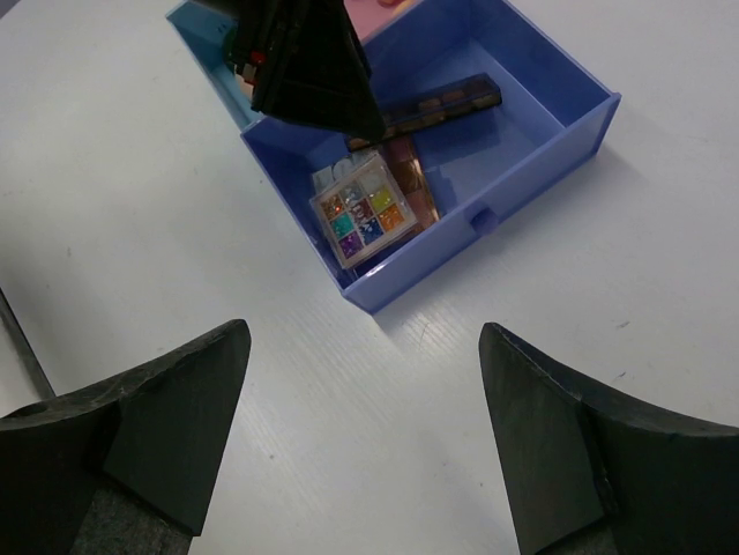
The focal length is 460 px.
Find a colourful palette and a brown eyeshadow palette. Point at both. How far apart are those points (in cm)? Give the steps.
Colourful palette: pixel (365, 214), depth ≈ 36.0 cm
Brown eyeshadow palette: pixel (476, 93), depth ≈ 37.1 cm
Gap in the image plane ≈ 13.6 cm
Depth gap = 37.1 - 36.0 = 1.1 cm
Distance = √(gap in the image plane² + depth gap²) = √(13.6² + 1.1²) = 13.6 cm
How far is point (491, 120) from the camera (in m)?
0.386
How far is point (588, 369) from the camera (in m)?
0.319
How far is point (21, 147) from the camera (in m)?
0.529
